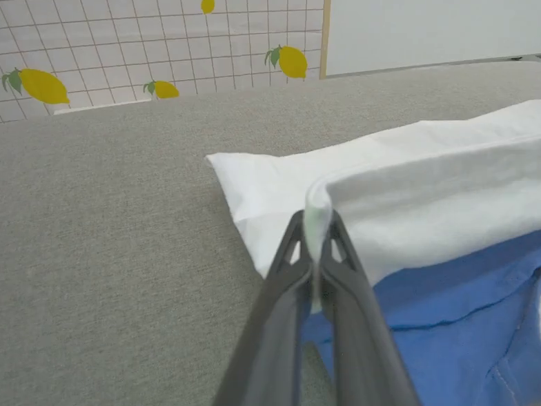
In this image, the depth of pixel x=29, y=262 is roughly 22 centimeters.
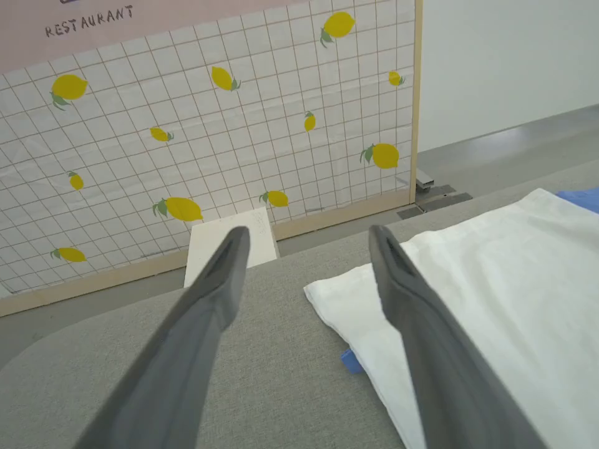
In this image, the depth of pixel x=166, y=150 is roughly 72 centimeters.
